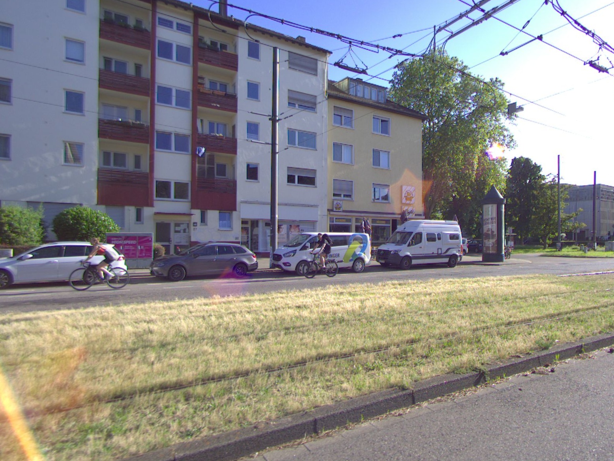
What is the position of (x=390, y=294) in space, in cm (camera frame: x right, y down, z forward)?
(183, 134, 833)

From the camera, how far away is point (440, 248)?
23162 millimetres

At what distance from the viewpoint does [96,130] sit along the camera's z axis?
23147 mm

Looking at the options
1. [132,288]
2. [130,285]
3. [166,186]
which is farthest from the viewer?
[166,186]

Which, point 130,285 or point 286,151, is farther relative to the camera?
point 286,151

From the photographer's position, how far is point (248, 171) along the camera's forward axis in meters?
30.5

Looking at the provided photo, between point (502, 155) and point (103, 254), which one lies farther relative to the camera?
point (502, 155)

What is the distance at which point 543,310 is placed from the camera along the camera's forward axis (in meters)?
6.57

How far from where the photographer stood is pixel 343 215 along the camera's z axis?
3451 cm

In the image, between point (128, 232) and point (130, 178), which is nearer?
point (128, 232)

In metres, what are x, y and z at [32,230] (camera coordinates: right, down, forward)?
(-12.65, -0.01, 19.09)

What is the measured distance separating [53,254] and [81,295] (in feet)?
15.1

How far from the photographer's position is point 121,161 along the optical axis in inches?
1008

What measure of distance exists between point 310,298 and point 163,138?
2536 centimetres

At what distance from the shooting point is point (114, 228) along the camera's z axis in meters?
21.7

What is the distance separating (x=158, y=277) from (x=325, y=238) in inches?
279

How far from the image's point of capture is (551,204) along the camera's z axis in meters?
50.2

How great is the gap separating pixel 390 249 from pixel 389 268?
154 centimetres

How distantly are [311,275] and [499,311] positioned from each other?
10536 millimetres

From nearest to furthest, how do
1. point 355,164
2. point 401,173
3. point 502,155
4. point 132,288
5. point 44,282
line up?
point 132,288 < point 44,282 < point 355,164 < point 401,173 < point 502,155

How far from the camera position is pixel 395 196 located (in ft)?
113

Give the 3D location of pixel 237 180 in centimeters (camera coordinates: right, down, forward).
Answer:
(-469, -328, 2696)

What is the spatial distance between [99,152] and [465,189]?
44.5 m
